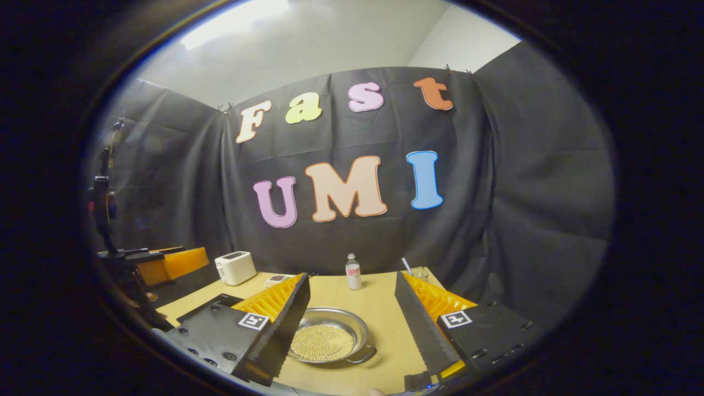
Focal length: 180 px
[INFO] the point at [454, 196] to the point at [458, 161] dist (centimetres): 21.1
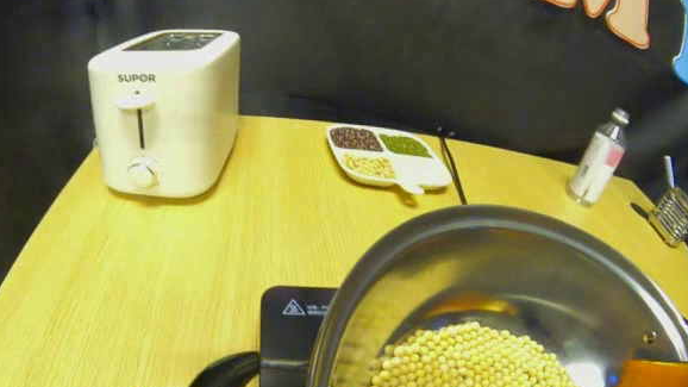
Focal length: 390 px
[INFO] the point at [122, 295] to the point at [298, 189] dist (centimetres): 22.5
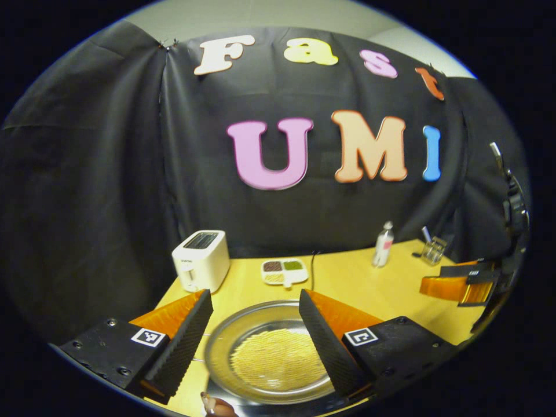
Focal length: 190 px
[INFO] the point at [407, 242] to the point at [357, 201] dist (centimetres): 40.4
